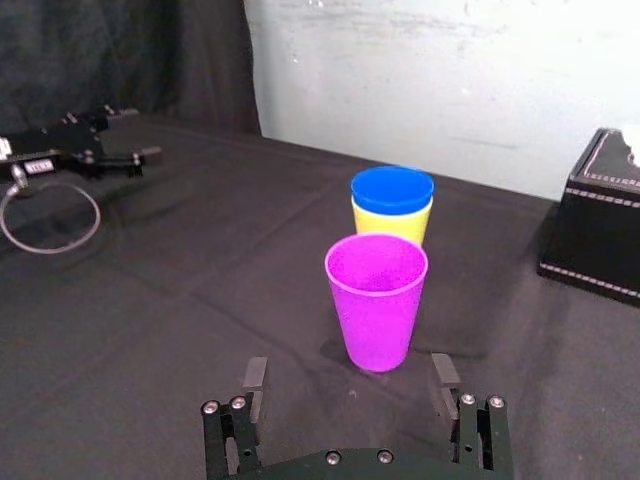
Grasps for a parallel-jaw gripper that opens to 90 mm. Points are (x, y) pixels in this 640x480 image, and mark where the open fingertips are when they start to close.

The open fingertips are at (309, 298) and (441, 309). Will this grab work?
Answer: Yes

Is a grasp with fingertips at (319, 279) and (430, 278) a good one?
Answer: Yes

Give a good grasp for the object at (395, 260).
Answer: [[312, 293], [440, 297]]

